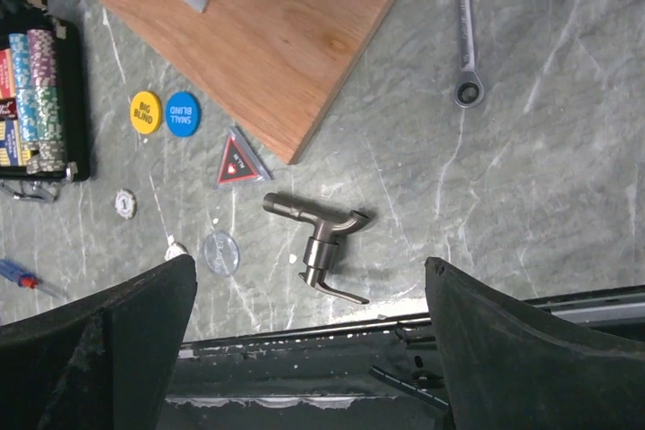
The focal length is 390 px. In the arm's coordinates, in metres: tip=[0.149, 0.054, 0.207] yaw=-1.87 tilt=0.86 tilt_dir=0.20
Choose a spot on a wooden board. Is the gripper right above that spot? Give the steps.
Wooden board: at (267, 53)
Where the gripper would land: (434, 205)
Error right in the image ≈ -0.156 m
Error up in the image ≈ 0.136 m
Image right, in the arm's axes = (cos(yaw), sin(yaw)) = (cos(-1.87), sin(-1.87)) = (-0.295, -0.956)
Image up, in the arm's axes = (-sin(yaw), cos(yaw)) = (0.956, -0.295)
Move = error right * image right + error up * image up = -0.156 * (-0.295, -0.956) + 0.136 * (0.956, -0.295) = (0.176, 0.109) m
New position = tip + move = (0.149, 0.054) + (0.176, 0.109) = (0.325, 0.163) m
Distance to move = sqrt(0.176^2 + 0.109^2) = 0.207 m
Lined up (within 0.02 m)? 0.207 >= 0.02, so no
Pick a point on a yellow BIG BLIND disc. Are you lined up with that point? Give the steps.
Yellow BIG BLIND disc: at (146, 116)
Where the gripper would land: (434, 205)
Error right in the image ≈ -0.340 m
Error up in the image ≈ 0.088 m
Image right, in the arm's axes = (cos(yaw), sin(yaw)) = (cos(-1.87), sin(-1.87)) = (-0.295, -0.956)
Image up, in the arm's axes = (-sin(yaw), cos(yaw)) = (0.956, -0.295)
Move = error right * image right + error up * image up = -0.340 * (-0.295, -0.956) + 0.088 * (0.956, -0.295) = (0.184, 0.299) m
New position = tip + move = (0.149, 0.054) + (0.184, 0.299) = (0.333, 0.353) m
Distance to move = sqrt(0.184^2 + 0.299^2) = 0.351 m
Lined up (within 0.02 m)? 0.351 >= 0.02, so no
